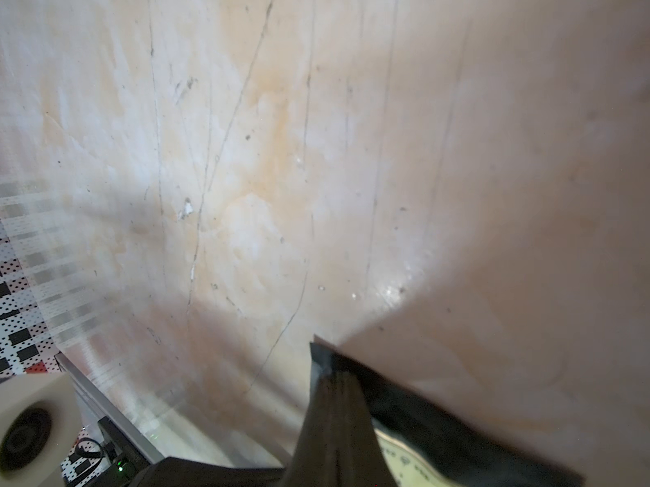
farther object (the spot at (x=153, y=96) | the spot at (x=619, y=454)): The spot at (x=153, y=96)
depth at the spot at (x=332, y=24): 67 millimetres
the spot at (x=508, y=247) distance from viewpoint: 60 millimetres
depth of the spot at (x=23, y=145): 241 millimetres
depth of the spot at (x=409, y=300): 77 millimetres
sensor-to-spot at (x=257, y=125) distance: 90 millimetres
